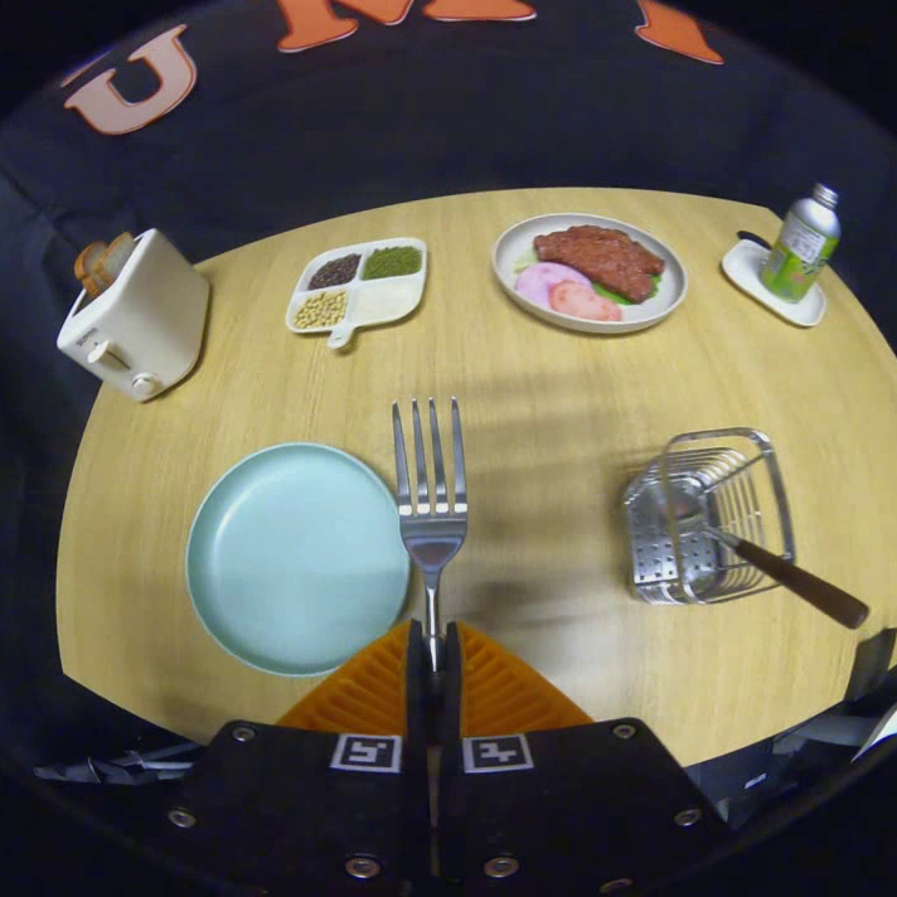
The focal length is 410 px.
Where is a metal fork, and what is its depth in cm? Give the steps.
Pixel: (434, 514)
Edge pixels: (403, 536), (465, 533)
Size in pixels = sqrt((465 - 403)**2 + (536 - 533)**2) = 62 px
Physical size ~ 2.3 cm
Distance = focal length * physical size / size in pixels = 410 * 2.3 / 62 = 15.2 cm
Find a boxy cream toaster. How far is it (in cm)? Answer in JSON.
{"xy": [131, 328], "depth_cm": 34.3}
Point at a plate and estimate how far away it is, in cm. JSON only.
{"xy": [294, 548], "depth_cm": 32.7}
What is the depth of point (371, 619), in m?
0.285
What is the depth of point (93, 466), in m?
0.457
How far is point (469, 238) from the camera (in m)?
0.458
